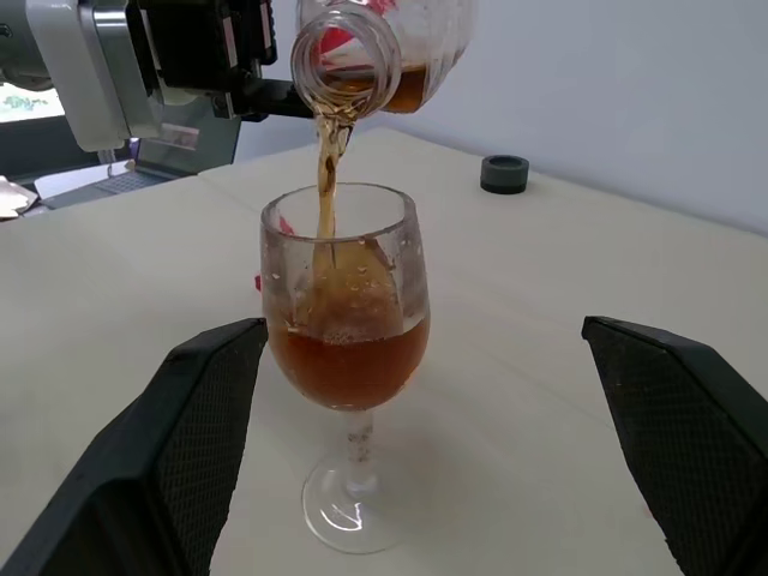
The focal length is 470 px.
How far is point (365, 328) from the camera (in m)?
0.179
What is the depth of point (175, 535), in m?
0.061
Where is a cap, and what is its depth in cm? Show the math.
Location: (505, 173)
Opposite edges: (481, 175), (527, 175)
Span in pixels = 527 − 481 = 46 px
Real span ≈ 6.2 cm
Depth = focal length × real span ÷ span in pixels = 470 × 6.2 ÷ 46 = 63.3 cm
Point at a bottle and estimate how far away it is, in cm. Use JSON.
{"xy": [366, 57], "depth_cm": 16.2}
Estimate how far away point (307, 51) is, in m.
0.163
